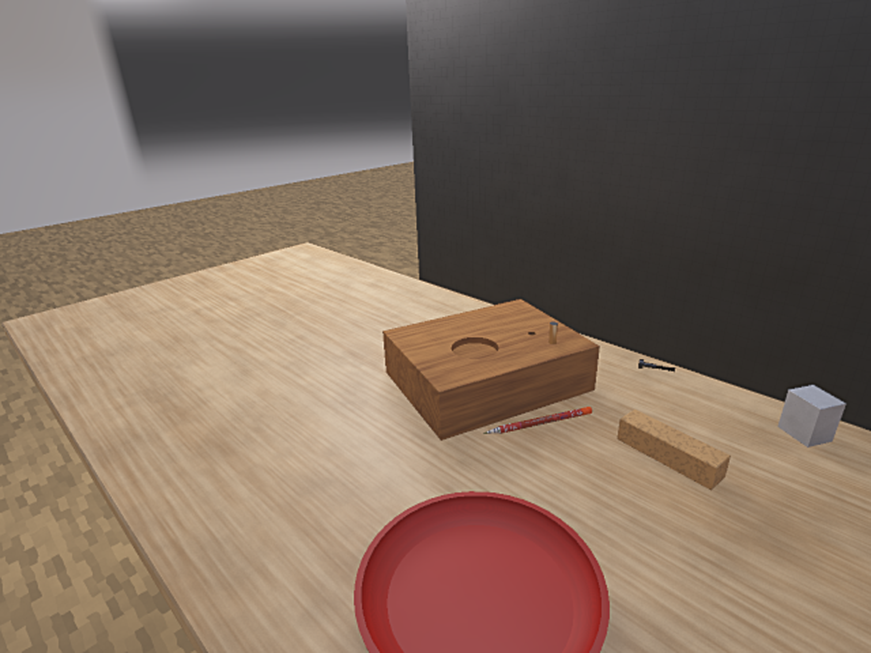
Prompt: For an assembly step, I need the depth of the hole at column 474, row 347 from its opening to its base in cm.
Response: Approximately 0.8 cm.

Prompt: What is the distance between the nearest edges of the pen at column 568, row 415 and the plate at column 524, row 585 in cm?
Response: Approximately 9.8 cm.

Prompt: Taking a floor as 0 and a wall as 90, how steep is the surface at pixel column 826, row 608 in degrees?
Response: Approximately 0°.

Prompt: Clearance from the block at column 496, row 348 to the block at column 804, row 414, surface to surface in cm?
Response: Approximately 17.5 cm.

